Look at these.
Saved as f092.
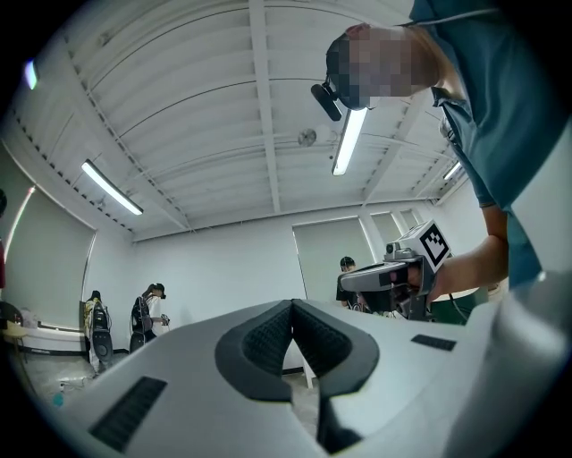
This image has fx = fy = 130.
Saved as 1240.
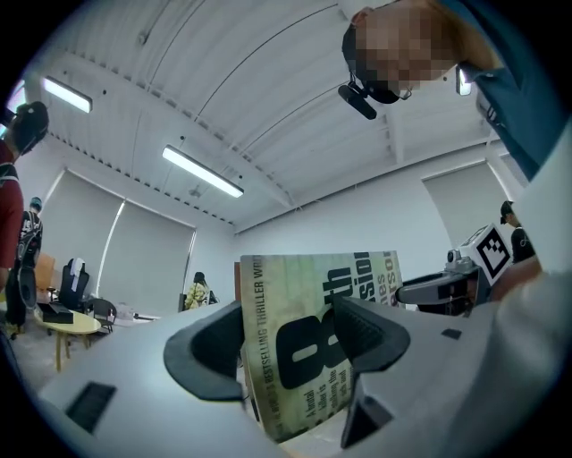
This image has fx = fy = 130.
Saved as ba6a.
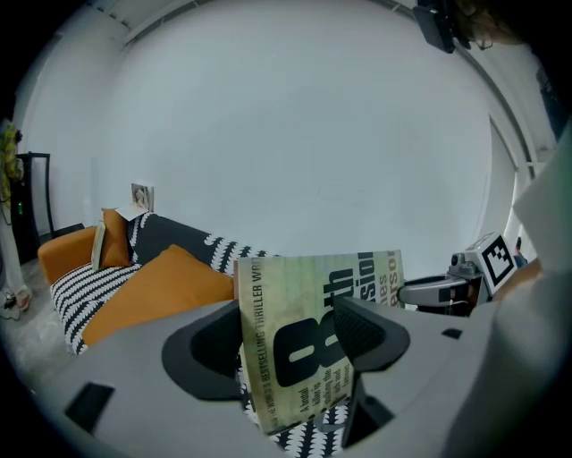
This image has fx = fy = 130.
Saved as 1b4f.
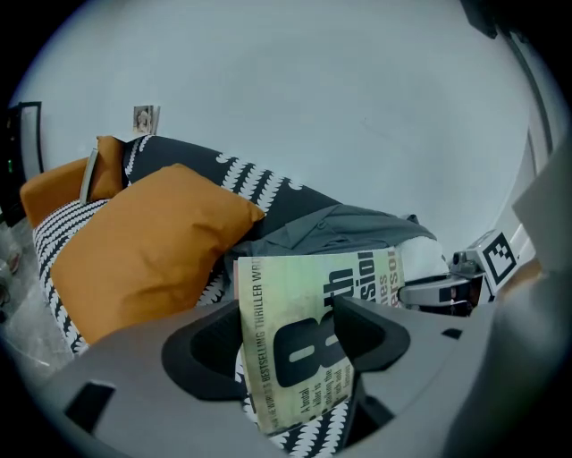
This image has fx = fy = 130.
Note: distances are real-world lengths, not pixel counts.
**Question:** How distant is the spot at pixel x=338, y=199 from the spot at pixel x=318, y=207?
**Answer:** 0.1 m.

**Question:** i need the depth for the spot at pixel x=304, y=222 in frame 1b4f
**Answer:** 0.4 m.

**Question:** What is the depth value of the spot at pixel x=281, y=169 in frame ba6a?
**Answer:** 0.5 m.

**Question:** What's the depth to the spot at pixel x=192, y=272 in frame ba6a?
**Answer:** 0.4 m.

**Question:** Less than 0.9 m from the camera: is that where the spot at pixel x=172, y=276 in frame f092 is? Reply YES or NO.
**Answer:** NO.

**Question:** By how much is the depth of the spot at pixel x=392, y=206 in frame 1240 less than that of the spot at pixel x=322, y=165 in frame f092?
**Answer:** 0.3 m.

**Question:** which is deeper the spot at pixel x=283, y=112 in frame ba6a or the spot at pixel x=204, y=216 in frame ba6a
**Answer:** The spot at pixel x=204, y=216 in frame ba6a.

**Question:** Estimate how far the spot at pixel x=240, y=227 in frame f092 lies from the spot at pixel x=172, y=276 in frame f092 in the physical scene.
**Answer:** 1.7 m.

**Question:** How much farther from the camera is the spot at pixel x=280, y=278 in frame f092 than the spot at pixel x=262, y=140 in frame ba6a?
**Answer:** 1.7 m.

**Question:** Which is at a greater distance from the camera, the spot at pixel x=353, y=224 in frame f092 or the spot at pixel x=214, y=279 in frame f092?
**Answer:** The spot at pixel x=353, y=224 in frame f092.

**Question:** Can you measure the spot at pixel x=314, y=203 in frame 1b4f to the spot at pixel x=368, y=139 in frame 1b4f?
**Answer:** 0.3 m.

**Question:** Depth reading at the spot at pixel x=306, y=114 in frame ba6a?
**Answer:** 0.4 m.

